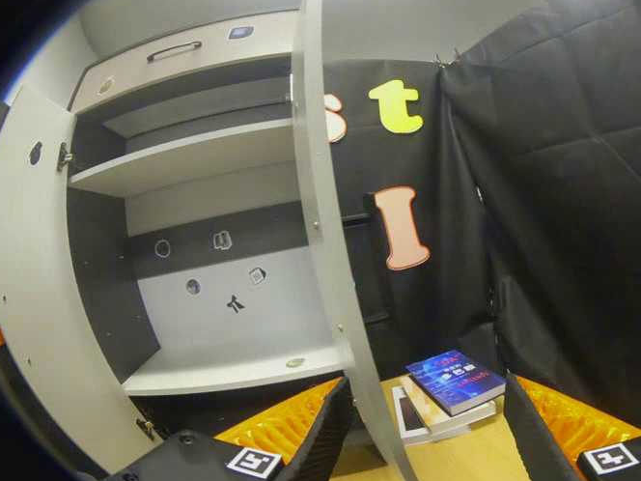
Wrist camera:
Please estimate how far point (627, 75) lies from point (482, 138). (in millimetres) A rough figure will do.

588 mm or so.

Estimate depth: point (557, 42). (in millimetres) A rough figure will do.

476 mm.

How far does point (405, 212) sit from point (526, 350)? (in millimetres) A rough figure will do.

Roughly 706 mm in a straight line.

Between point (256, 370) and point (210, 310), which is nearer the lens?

Point (256, 370) is closer to the camera.

